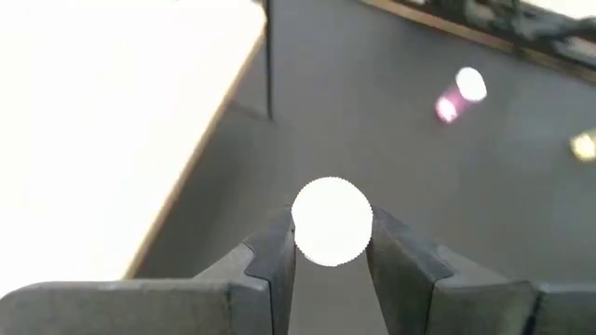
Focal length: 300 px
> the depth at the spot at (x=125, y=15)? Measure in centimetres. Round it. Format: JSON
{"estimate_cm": 22}
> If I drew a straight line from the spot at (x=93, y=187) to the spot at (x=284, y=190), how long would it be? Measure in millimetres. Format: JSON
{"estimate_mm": 194}
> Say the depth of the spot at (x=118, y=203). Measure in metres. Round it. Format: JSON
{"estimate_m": 0.18}
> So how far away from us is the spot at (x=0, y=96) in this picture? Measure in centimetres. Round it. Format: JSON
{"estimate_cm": 19}
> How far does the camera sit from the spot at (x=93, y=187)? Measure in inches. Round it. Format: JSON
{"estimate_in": 7}
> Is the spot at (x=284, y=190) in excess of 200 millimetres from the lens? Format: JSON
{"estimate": true}
